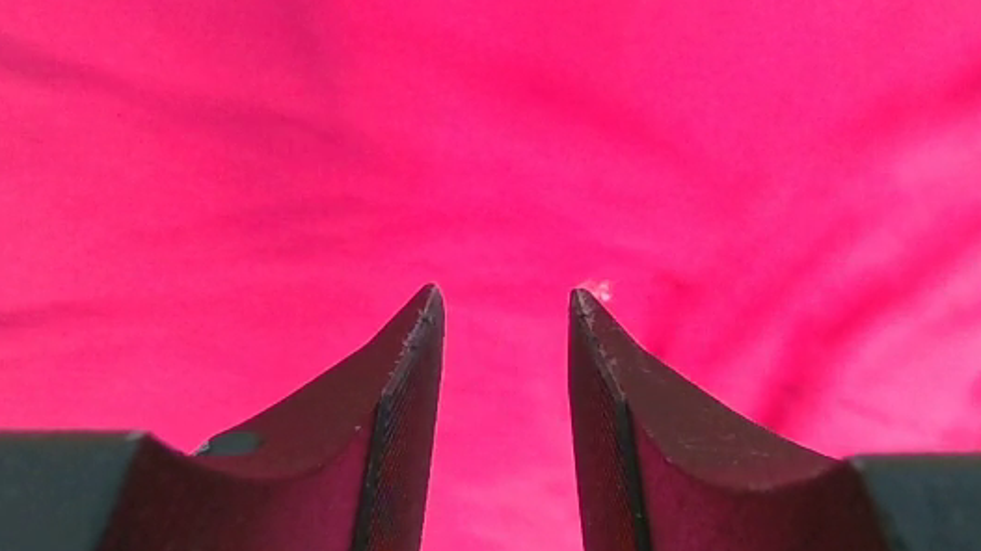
* **tool tip to the red cloth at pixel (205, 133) along axis:** 1.9 inches
* **the red cloth left or right of hand:** left
